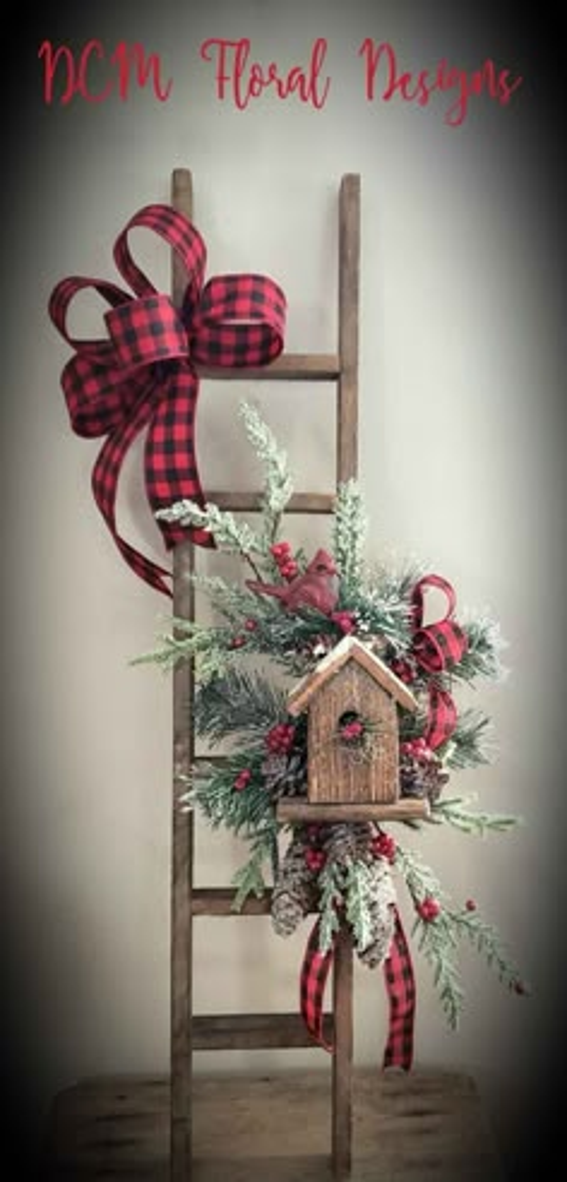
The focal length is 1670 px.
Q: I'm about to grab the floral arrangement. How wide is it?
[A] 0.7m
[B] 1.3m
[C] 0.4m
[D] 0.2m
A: C
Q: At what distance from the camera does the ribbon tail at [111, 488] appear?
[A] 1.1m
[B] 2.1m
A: B
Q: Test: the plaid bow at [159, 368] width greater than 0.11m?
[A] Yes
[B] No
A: A
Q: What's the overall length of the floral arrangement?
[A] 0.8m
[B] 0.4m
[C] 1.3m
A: A
